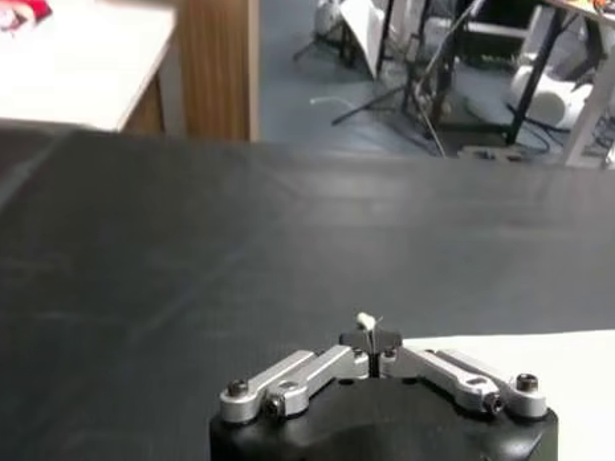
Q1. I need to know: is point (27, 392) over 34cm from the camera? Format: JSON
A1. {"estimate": false}

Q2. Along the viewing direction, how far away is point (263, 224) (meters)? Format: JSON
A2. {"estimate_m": 0.310}

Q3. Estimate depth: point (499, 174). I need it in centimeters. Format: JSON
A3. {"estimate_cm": 39.9}

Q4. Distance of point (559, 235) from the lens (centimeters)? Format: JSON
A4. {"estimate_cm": 33.2}

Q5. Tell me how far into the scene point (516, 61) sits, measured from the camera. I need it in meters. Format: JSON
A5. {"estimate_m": 3.520}

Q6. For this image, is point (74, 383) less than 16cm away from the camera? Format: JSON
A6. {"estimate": false}

